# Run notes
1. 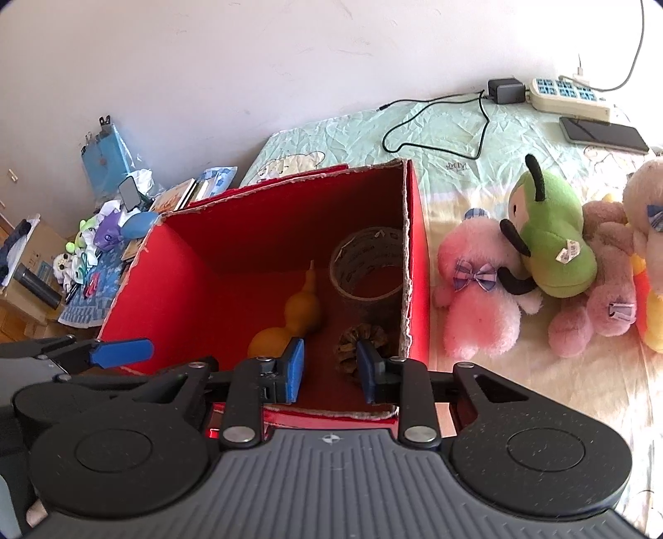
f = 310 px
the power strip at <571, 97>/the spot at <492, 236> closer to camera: spot at <492, 236>
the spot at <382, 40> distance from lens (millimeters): 464
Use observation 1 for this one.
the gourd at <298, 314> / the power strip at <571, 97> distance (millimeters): 572
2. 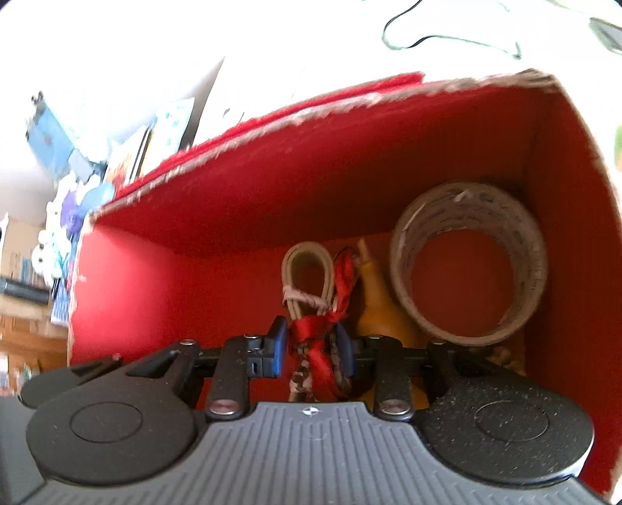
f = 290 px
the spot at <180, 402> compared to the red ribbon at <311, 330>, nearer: spot at <180, 402>
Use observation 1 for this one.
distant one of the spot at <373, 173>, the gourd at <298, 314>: gourd at <298, 314>
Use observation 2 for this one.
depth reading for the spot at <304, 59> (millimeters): 334
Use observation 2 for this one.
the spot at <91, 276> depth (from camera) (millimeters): 209
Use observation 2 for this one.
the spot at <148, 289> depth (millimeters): 265
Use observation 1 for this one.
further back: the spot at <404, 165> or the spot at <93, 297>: spot at <93, 297>
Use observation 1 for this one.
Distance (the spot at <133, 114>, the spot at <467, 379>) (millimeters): 945
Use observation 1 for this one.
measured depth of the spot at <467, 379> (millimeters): 77
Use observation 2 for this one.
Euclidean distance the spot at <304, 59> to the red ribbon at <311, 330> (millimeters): 364
